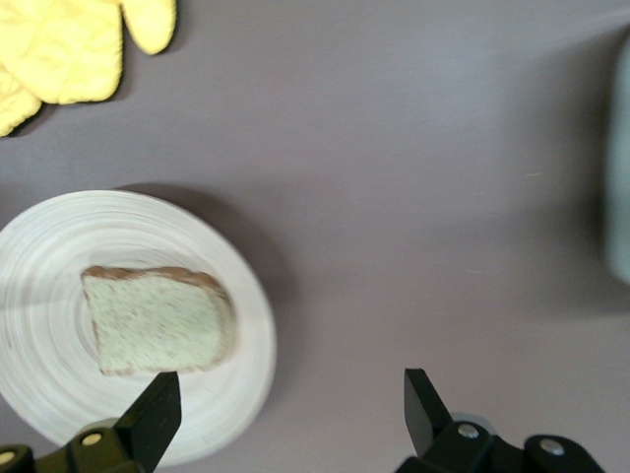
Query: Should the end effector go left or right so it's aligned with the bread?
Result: Left.
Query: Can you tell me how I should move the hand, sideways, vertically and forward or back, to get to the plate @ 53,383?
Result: 26.9 cm to the left, then 12.3 cm down, then 23.0 cm forward.
